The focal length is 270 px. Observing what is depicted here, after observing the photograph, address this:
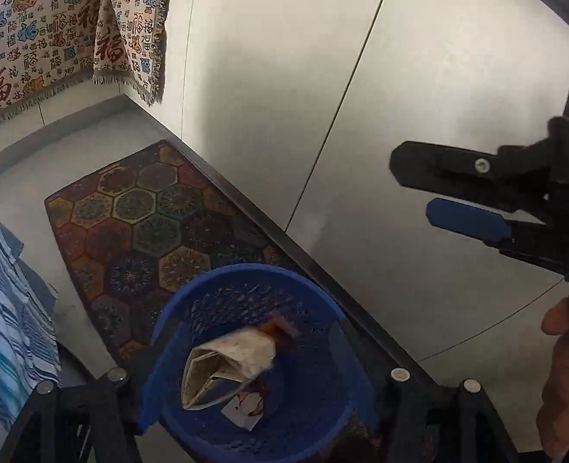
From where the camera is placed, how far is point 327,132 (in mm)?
393

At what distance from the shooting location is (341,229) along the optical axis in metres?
0.47

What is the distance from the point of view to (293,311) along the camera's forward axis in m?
0.39

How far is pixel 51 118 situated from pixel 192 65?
617 millimetres

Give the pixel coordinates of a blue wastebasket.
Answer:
[332,427]

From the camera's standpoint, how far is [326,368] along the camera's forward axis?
36.6 centimetres

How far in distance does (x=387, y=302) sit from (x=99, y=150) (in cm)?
96.8

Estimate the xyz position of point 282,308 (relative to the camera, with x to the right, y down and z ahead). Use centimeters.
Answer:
(-0.2, 12.0, 40.0)

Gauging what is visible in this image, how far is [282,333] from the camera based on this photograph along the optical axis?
0.44 metres

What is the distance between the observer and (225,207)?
0.71 metres

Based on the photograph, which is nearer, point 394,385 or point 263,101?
point 394,385

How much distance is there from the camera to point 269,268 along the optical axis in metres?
0.34

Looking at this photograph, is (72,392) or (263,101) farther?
(263,101)

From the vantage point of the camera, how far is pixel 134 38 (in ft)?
1.62

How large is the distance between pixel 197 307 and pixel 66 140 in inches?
36.58

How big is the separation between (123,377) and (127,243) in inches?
23.41

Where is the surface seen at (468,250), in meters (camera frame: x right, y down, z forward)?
(0.273, 0.023, 0.318)
